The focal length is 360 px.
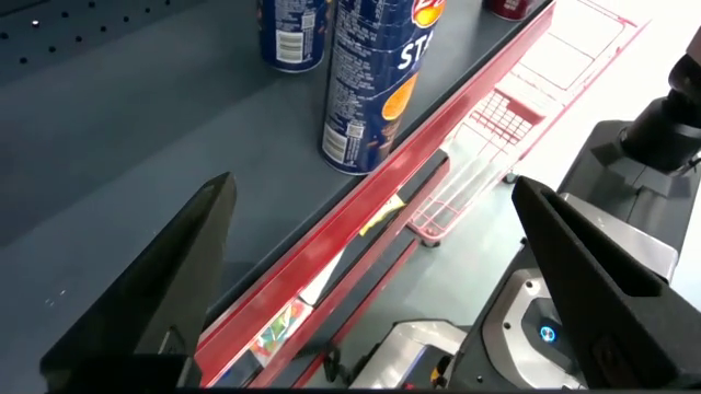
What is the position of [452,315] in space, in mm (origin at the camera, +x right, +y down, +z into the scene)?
(382, 409, 1305)

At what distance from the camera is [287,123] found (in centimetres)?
34.5

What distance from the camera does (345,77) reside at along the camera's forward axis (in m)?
0.248

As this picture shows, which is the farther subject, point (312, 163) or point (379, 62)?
point (312, 163)

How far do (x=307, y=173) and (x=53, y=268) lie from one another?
0.642ft

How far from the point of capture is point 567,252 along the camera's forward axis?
98 mm

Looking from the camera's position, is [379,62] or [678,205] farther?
[678,205]

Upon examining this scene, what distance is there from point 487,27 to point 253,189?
387mm

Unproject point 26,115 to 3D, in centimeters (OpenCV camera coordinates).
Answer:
(-27.7, -7.6, 31.0)

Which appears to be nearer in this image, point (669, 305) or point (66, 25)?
point (669, 305)

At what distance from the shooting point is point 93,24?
0.350 m

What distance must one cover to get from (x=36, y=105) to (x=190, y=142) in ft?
0.456

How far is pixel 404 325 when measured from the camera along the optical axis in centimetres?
101.9

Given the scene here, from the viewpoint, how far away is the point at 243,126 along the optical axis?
33.6cm

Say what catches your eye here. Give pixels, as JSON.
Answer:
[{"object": "red wire cart", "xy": [500, 115]}]

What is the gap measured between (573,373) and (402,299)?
964mm

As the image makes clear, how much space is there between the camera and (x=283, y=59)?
1.162ft

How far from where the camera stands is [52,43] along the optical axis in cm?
33.3
